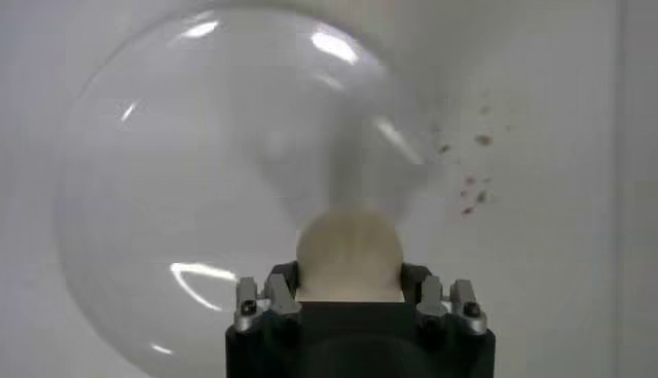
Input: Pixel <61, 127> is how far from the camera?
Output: 11.0 in
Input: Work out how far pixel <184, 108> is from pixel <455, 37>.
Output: 10.2 in
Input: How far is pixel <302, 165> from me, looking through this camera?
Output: 12.0 in
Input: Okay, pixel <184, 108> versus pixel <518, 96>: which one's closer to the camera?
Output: pixel <184, 108>
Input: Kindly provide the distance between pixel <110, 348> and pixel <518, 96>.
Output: 17.4 in
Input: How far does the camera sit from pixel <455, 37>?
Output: 12.6 in
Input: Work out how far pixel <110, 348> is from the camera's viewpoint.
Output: 11.3 in
